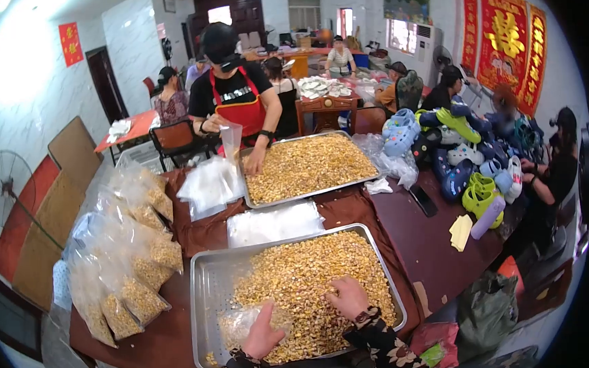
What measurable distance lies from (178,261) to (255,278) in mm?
275

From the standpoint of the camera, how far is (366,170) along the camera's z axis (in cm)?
89.7

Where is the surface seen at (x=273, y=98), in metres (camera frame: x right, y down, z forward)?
(-0.092, -0.396, 0.913)

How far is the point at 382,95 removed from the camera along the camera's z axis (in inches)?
87.29

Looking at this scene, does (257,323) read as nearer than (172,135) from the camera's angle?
Yes

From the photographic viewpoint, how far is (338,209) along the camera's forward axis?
80.1cm

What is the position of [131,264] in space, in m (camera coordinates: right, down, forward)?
(-0.525, 0.275, 0.499)

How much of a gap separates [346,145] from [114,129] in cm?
295.3

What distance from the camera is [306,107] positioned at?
133.1 cm

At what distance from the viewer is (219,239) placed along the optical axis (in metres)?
0.691

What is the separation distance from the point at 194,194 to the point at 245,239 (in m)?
0.336

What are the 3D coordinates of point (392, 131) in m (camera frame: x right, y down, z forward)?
(0.545, -0.280, 1.044)

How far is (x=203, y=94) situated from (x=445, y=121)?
1.195 metres

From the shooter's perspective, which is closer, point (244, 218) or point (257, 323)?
point (257, 323)

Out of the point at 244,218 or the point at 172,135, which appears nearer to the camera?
the point at 244,218

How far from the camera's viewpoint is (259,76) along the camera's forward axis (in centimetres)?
90.3

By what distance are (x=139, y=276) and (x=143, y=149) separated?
218.0 centimetres

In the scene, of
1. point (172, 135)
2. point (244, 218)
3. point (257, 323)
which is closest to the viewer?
point (257, 323)

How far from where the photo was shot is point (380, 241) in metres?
0.672

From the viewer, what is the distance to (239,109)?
91.0cm

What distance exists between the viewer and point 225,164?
956mm

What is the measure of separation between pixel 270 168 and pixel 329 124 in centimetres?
79.0

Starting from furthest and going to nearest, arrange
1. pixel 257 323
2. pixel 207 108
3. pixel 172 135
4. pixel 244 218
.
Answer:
pixel 172 135 → pixel 207 108 → pixel 244 218 → pixel 257 323
